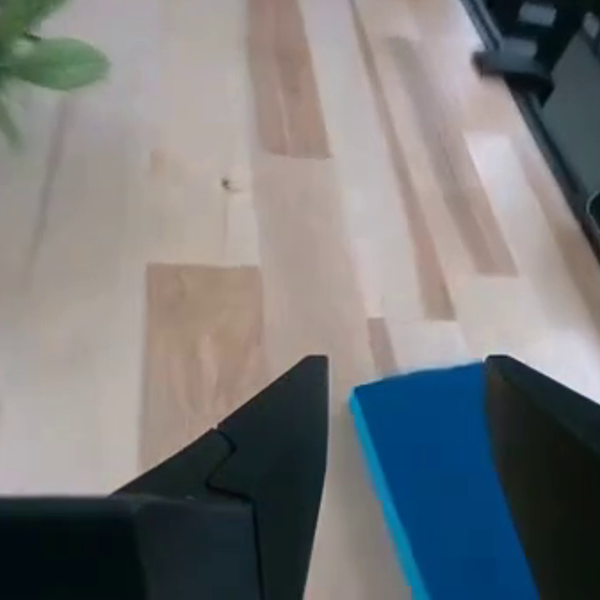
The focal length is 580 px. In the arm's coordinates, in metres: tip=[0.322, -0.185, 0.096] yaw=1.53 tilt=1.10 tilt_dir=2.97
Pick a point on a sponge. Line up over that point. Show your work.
Sponge: pixel (435, 478)
Spot straight below the gripper: (314, 553)
Error right in the picture ≈ 0.039 m
Error up in the picture ≈ 0.025 m
Picture right, in the arm's axes = (cos(yaw), sin(yaw)) = (cos(1.53), sin(1.53)) = (0.041, 0.999)
Picture up, in the arm's axes = (-sin(yaw), cos(yaw)) = (-0.999, 0.041)
Move = error right · picture right + error up · picture up = 0.039 · (0.041, 0.999) + 0.025 · (-0.999, 0.041) = (-0.023, 0.040) m
Goal = tip + move = (0.322, -0.185) + (-0.023, 0.040) = (0.299, -0.145) m
Distance to move = √((-0.023)² + 0.040²) = 0.046 m
Lined up before the move (within 0.02 m)? 0.046 ≥ 0.02, so no
